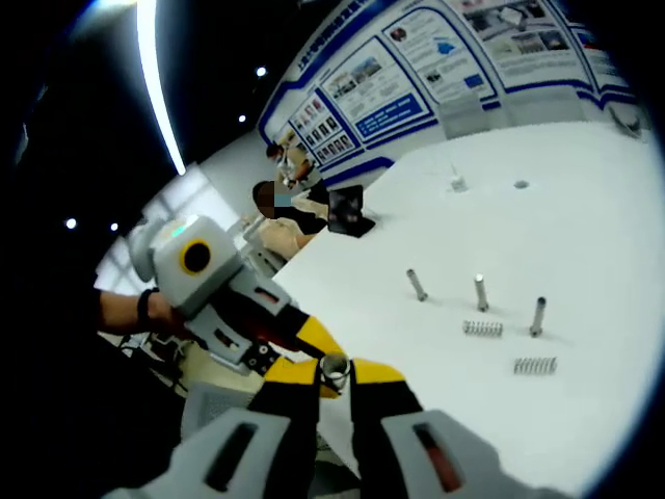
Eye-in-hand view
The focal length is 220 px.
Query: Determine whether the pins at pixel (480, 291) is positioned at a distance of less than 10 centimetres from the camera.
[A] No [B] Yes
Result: [A] No
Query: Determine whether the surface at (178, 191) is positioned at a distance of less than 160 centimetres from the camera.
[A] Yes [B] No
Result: [B] No
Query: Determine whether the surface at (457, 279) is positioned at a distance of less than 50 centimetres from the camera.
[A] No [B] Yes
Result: [B] Yes
